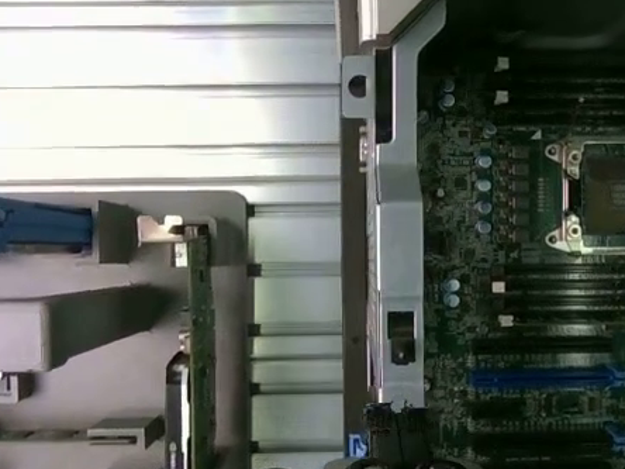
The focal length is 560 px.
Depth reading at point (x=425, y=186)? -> roughly 34.7 centimeters
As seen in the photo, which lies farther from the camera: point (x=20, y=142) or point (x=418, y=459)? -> point (x=20, y=142)
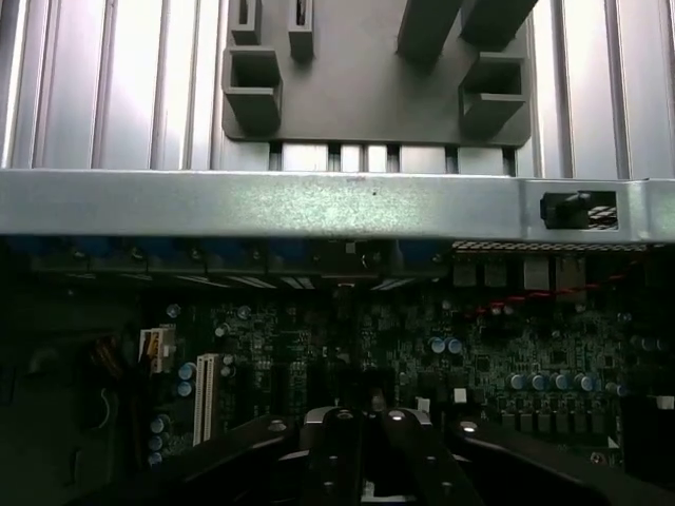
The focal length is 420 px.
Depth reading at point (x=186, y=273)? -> roughly 14.4 centimeters
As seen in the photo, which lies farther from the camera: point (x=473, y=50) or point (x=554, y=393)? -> point (x=473, y=50)
